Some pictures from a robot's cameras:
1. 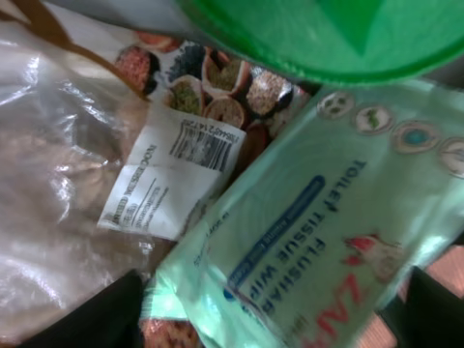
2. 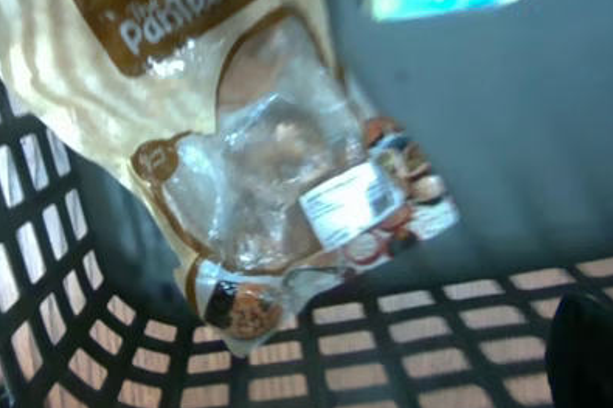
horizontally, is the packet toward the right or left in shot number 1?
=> right
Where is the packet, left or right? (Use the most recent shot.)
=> left
